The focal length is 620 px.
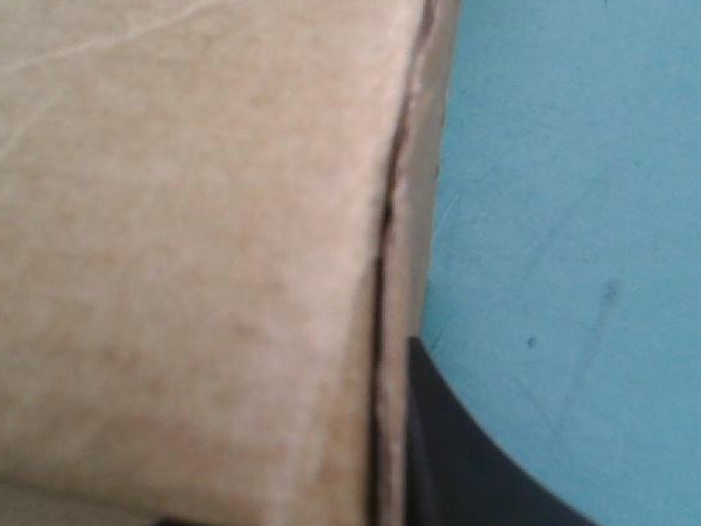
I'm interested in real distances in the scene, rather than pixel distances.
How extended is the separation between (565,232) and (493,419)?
82 mm

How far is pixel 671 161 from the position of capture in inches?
10.22

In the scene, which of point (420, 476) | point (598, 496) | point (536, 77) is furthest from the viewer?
point (536, 77)

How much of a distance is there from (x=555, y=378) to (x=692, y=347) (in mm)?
53

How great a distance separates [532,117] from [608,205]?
0.051 meters

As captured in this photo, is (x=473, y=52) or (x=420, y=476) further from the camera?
(x=473, y=52)

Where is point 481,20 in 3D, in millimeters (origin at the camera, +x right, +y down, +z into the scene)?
(63, -117, 291)

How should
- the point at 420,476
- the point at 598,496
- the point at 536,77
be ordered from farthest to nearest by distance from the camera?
1. the point at 536,77
2. the point at 598,496
3. the point at 420,476

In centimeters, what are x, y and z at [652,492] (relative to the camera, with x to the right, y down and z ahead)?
(10.6, 8.1, 22.4)

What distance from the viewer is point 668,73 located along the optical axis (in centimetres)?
27.2

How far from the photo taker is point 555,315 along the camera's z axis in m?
0.246

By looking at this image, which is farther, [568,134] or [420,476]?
[568,134]

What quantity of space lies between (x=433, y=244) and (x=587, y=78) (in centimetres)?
10.6

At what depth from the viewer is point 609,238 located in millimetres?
253

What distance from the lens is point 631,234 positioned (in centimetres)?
25.2

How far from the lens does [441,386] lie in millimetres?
98

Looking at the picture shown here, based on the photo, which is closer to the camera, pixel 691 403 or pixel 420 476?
pixel 420 476

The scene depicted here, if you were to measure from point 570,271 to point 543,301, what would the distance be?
0.057 feet

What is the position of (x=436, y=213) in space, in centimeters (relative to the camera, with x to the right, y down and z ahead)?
(3.7, -2.1, 26.4)

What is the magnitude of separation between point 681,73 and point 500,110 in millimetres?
82

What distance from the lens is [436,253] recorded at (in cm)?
25.9

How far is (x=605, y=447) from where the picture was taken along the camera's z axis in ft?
0.755

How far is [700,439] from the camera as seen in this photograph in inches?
8.96
